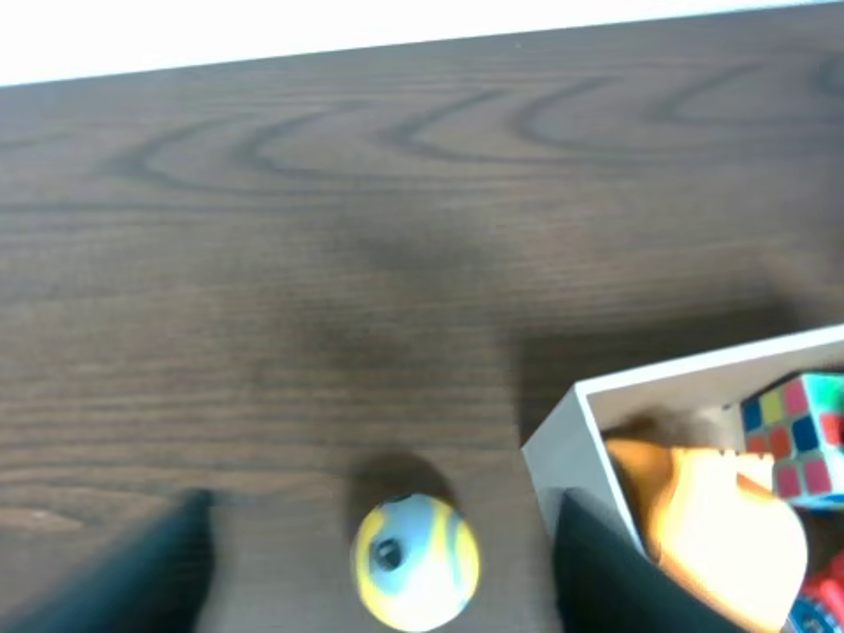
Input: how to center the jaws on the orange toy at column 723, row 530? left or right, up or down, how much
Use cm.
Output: right 13.8 centimeters / down 10.1 centimeters
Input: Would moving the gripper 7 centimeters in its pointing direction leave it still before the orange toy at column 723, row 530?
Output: yes
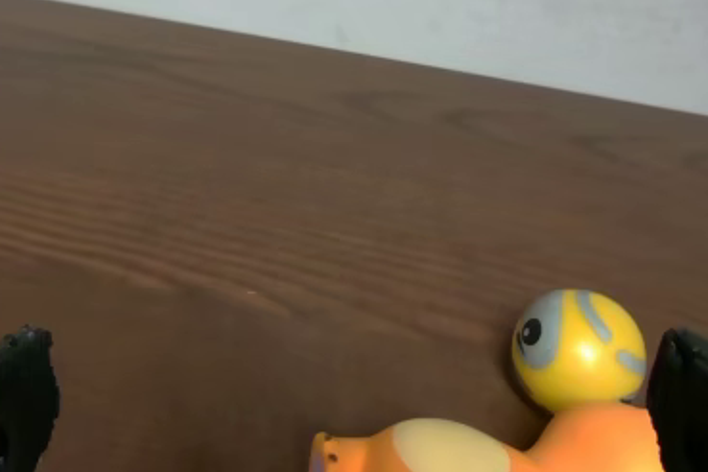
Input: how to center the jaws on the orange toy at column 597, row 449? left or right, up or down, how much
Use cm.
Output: right 8.8 centimeters / down 11.6 centimeters
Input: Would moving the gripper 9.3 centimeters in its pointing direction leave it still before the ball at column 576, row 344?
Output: yes
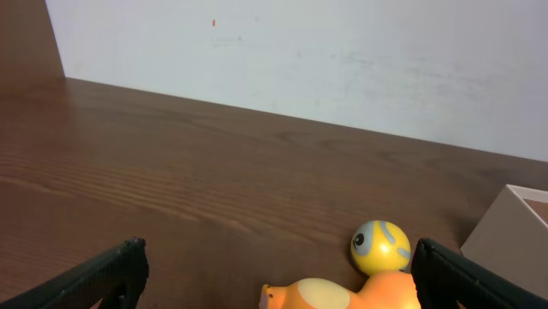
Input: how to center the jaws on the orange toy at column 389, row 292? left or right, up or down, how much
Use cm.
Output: right 8.8 centimeters / down 11.6 centimeters
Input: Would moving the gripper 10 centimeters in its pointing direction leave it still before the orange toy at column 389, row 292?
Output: no
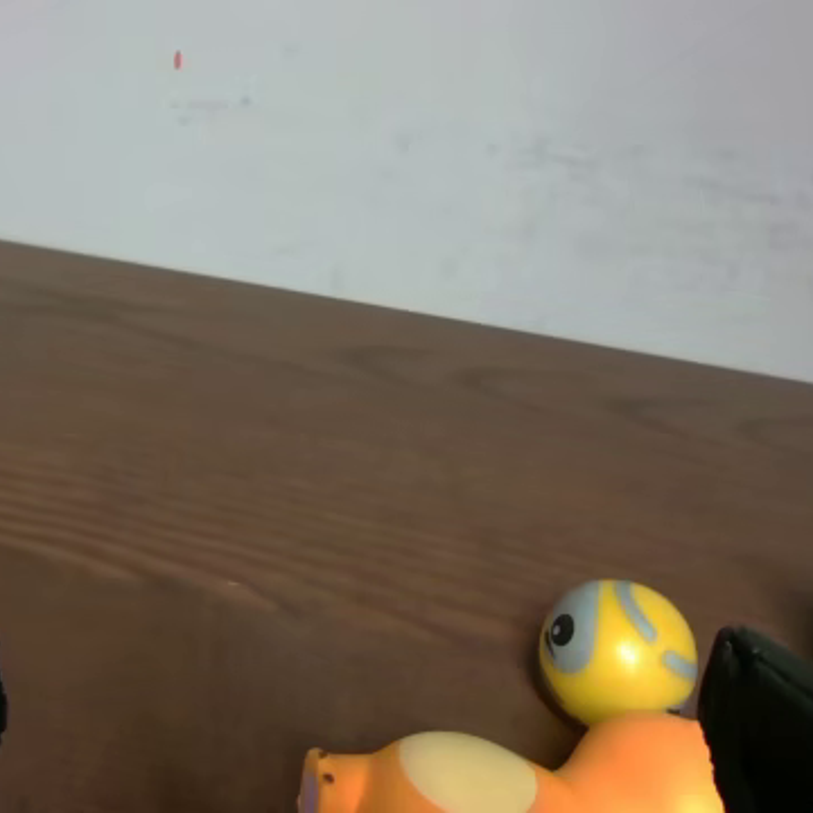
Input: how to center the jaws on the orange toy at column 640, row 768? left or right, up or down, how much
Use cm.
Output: right 8.8 centimeters / down 11.7 centimeters
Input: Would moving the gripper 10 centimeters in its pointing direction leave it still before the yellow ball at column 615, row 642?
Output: yes
